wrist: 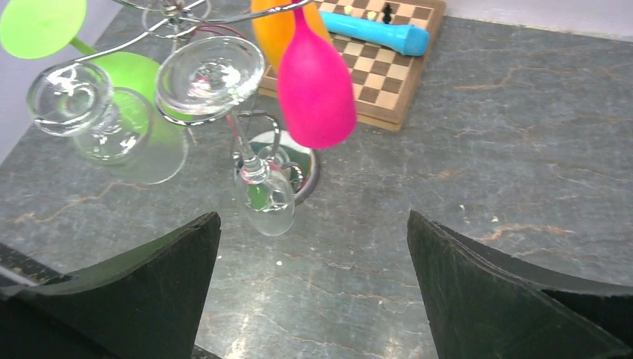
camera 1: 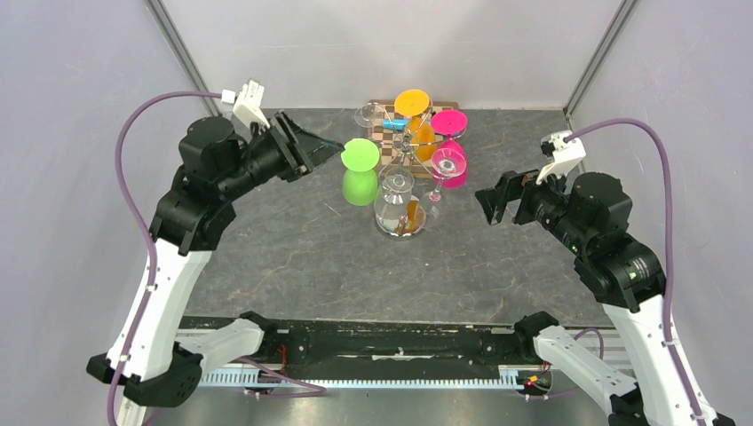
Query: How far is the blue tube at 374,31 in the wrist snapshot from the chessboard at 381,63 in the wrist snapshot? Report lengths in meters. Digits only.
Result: 0.055
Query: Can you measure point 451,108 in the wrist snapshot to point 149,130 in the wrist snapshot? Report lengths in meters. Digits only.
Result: 0.475
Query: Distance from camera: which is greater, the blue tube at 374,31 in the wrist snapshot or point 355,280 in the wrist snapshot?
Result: blue tube at 374,31 in the wrist snapshot
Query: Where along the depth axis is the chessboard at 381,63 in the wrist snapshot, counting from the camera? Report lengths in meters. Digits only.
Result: 0.575
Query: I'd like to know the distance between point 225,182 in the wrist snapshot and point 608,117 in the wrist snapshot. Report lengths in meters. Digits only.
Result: 0.627
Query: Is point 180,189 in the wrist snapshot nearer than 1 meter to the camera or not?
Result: Yes.
